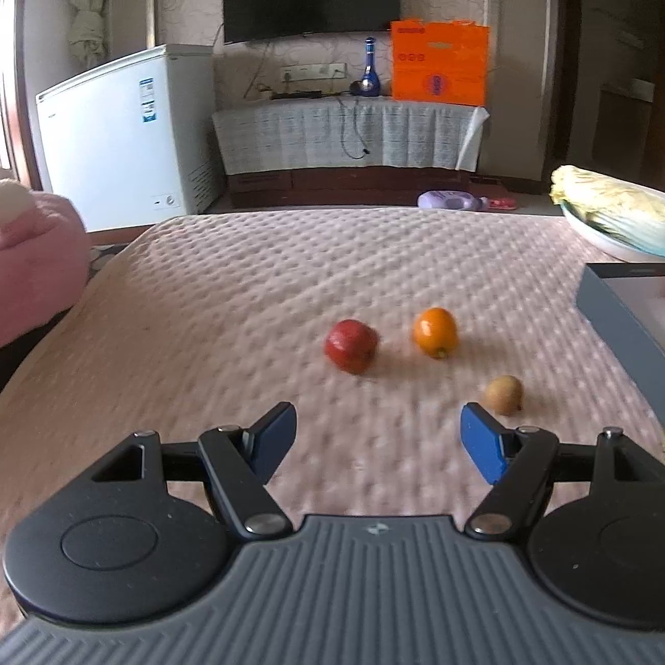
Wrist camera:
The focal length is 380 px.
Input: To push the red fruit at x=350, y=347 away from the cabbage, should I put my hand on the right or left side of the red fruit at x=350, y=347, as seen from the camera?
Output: right
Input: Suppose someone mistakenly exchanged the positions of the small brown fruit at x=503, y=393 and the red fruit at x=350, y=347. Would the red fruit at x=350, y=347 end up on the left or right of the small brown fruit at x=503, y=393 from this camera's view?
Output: right
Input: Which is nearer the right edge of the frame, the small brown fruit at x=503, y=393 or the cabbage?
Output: the cabbage
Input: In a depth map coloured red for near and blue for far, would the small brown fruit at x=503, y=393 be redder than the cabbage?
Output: yes
